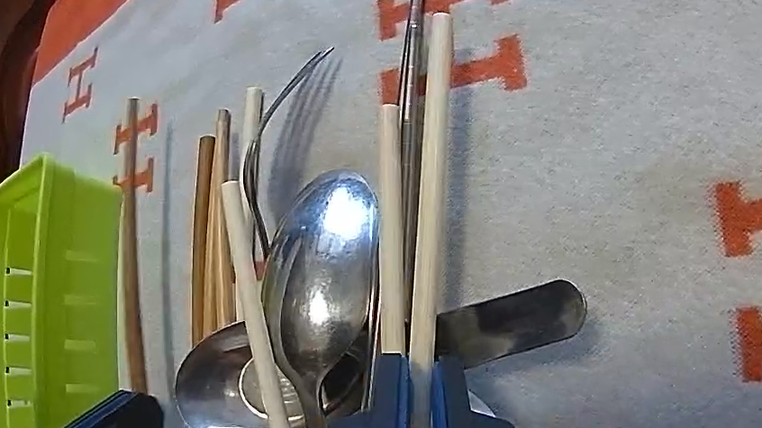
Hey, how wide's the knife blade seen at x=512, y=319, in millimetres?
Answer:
14 millimetres.
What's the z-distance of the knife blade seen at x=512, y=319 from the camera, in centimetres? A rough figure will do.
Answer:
12 centimetres.
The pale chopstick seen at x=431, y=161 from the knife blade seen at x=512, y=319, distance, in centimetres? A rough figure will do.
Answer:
4 centimetres.
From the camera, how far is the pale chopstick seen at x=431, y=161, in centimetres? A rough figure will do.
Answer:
14 centimetres.
